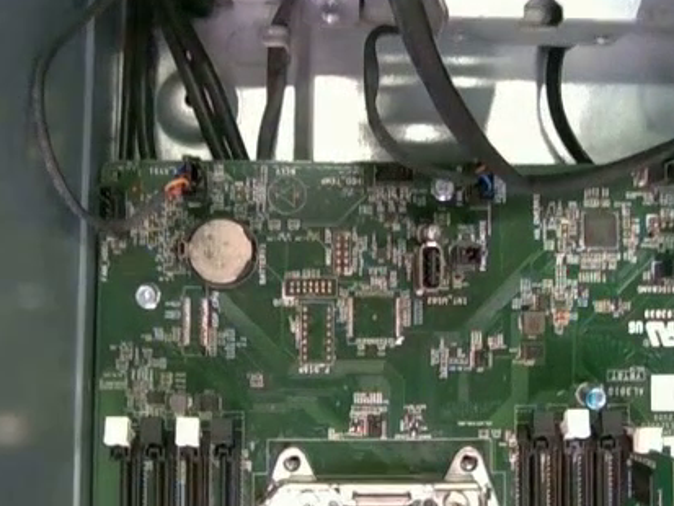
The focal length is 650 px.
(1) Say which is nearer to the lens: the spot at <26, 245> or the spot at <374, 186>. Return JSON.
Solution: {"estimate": "spot at <26, 245>"}
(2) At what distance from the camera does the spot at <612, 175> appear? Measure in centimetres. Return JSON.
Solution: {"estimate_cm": 20.4}
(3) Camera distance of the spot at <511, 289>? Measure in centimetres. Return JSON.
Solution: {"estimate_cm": 21.0}
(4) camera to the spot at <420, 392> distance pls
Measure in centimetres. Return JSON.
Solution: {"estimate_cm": 20.6}
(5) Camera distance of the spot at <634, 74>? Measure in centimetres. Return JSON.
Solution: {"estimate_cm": 23.1}
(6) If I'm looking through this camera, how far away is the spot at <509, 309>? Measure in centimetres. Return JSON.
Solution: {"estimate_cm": 20.9}
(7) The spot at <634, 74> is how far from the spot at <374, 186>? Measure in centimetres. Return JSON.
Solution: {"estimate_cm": 10.5}
